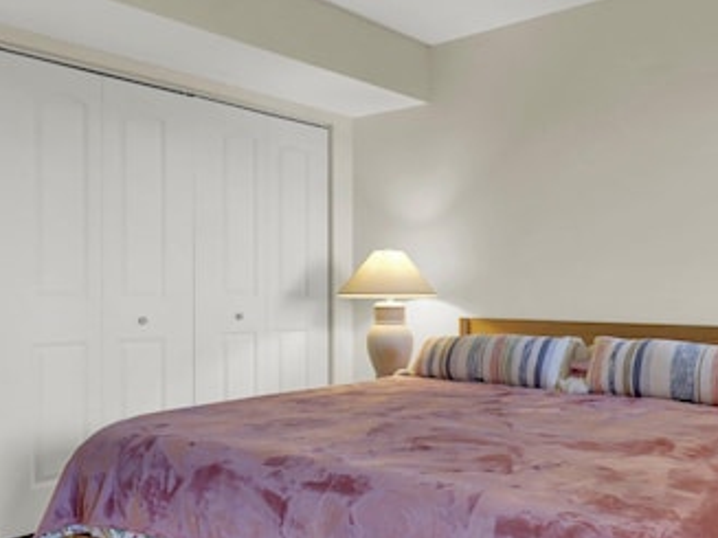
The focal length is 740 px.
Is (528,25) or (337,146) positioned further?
(337,146)

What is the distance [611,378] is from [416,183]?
1885 mm

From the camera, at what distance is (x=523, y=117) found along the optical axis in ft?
12.7

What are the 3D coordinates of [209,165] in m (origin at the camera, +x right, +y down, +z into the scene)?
(-0.75, -0.52, 4.03)

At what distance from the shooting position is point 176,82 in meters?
3.90

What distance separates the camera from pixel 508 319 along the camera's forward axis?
385cm

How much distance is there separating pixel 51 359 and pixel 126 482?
1483 mm

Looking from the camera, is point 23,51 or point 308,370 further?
point 308,370

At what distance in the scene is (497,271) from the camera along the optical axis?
12.9 ft

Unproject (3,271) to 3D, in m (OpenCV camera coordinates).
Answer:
(-1.45, 0.02, 3.29)

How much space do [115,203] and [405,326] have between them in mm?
1589

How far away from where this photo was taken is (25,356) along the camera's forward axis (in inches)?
132

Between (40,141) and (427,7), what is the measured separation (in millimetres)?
1880

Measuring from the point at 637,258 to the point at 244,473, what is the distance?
2.29 meters

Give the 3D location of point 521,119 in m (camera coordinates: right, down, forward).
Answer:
(0.86, -0.78, 3.88)

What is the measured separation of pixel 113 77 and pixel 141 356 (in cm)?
130

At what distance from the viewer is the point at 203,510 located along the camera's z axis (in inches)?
73.0

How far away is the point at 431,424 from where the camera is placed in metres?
2.24

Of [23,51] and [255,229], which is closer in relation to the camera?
[23,51]

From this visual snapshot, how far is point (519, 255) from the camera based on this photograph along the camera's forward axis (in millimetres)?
3851

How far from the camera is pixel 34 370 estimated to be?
3.37 meters
